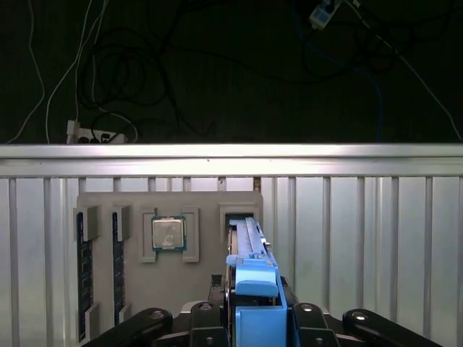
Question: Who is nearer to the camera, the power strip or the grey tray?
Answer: The grey tray, it seems.

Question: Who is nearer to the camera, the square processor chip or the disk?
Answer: The disk, it seems.

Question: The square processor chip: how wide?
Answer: Looks like 3.5 cm.

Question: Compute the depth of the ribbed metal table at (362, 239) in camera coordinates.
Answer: Roughly 33.0 cm from the viewpoint.

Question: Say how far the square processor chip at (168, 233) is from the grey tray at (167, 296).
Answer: Just about 7.5 cm.

